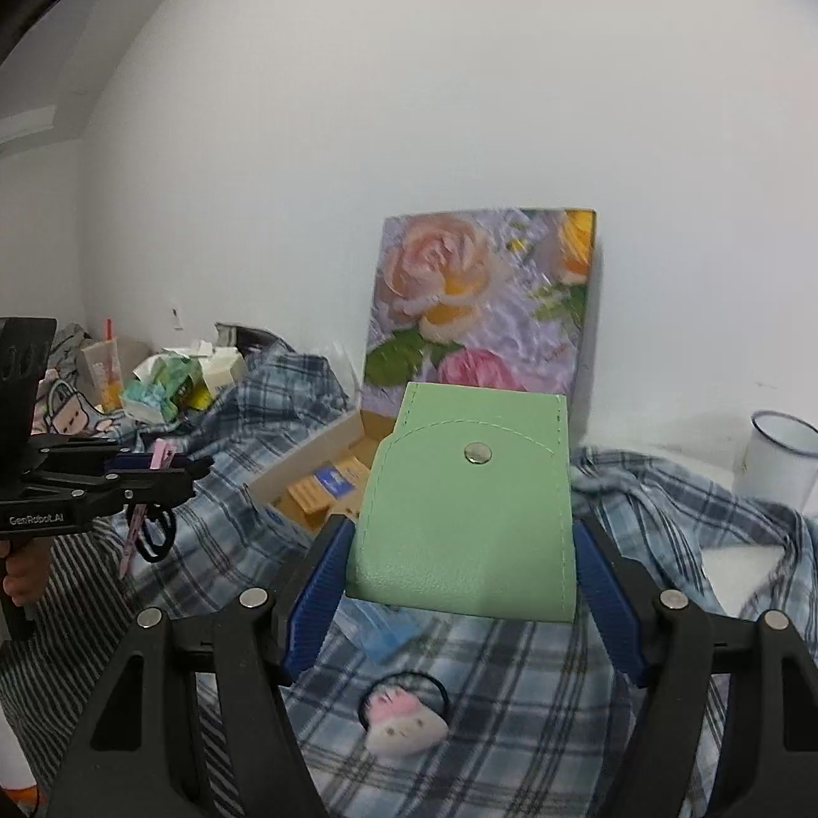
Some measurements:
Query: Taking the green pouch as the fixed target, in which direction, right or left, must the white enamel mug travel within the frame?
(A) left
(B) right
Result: A
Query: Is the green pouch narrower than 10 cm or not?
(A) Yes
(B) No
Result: A
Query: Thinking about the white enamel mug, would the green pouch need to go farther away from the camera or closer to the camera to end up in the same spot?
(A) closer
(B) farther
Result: B
